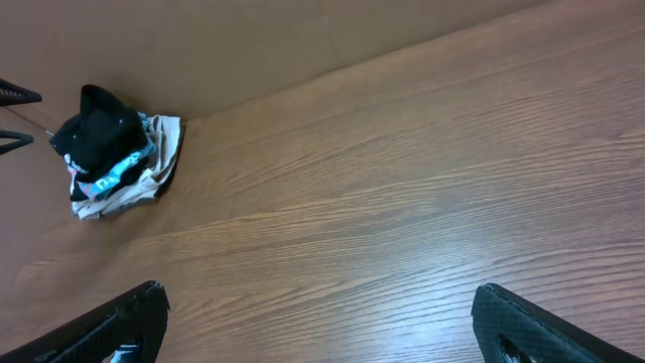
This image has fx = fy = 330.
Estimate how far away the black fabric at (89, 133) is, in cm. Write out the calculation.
Actual size ≈ 19.1 cm
Edge pixels: (60, 154), (127, 107)
Apparent size = sqrt((127 - 60)^2 + (154 - 107)^2) = 82 px
Distance from the camera = focal length * actual size / apparent size = 330 * 19.1 / 82 = 76.9 cm
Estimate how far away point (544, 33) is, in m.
0.657
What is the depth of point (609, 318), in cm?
38.4
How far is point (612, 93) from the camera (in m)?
0.536
